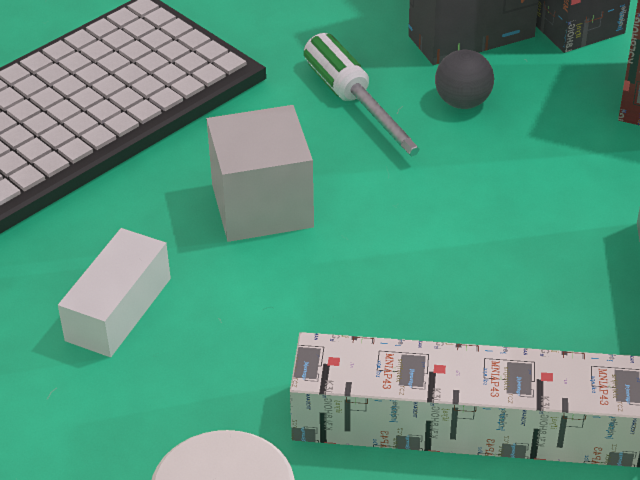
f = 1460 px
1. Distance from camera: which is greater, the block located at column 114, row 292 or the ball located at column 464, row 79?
the ball
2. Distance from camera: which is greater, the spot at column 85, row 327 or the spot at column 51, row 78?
the spot at column 51, row 78
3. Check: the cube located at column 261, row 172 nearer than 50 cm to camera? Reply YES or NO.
NO
